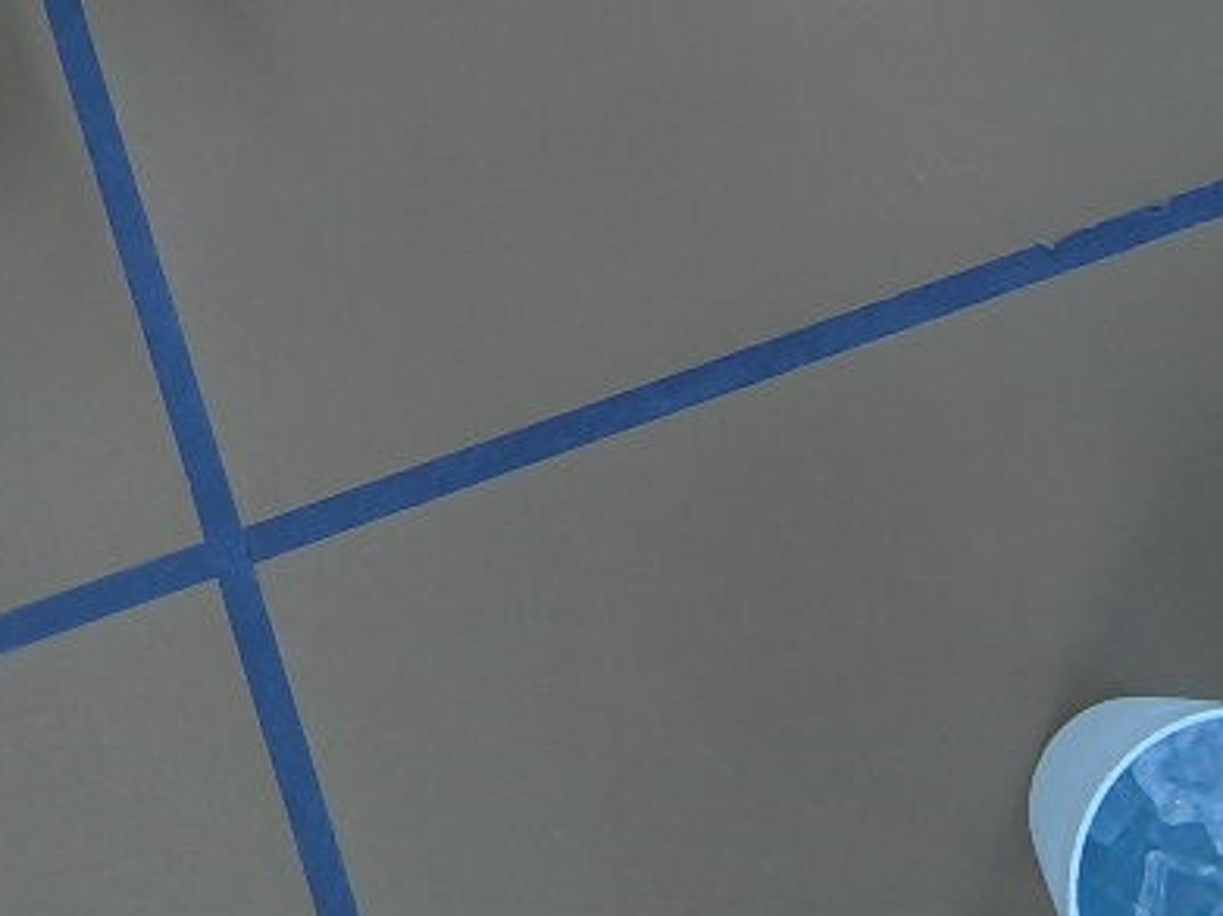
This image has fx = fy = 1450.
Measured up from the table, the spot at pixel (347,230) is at 0.0 cm.
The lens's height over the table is 39.3 cm.
